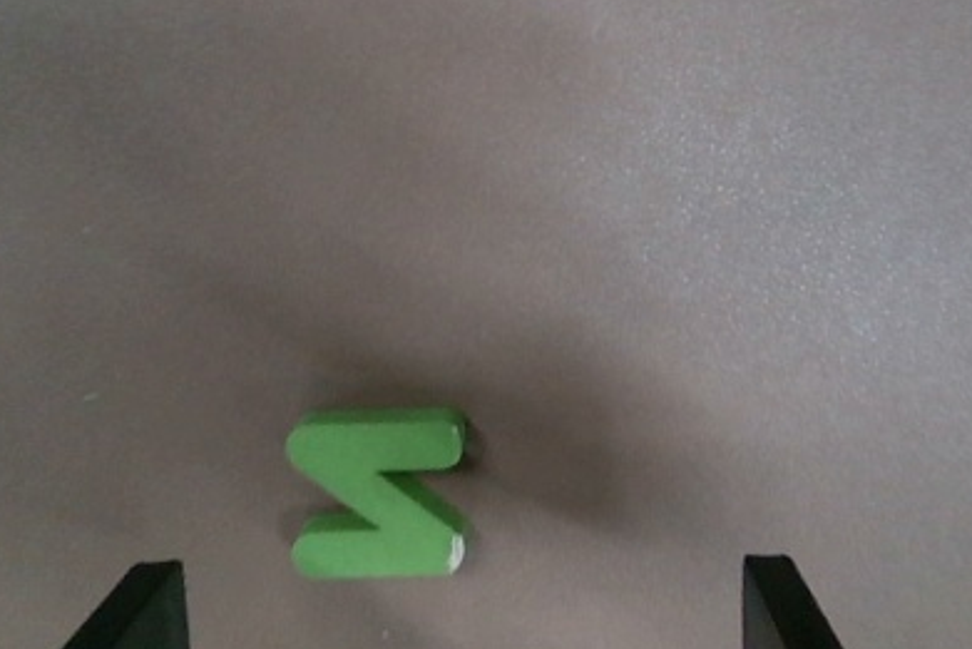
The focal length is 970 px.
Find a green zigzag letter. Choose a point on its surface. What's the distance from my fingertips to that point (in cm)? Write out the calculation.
Where the fingertips would meet: at (464, 578), depth ≈ 16.4 cm
Green zigzag letter: at (398, 528), depth ≈ 17.4 cm
Ahead = object depth − fingertip depth = 17.4 − 16.4 = 1.0 cm
Right of the fingertips ≈ -1.3 cm
Down from the fingertips ≈ -0.5 cm
Straight-line distance = √(ahead² + right² + down²) = √(1.0² + (-1.3)² + (-0.5)²) = 1.7 cm
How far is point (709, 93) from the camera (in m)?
0.175
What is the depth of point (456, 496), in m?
0.182
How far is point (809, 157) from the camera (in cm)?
17.7
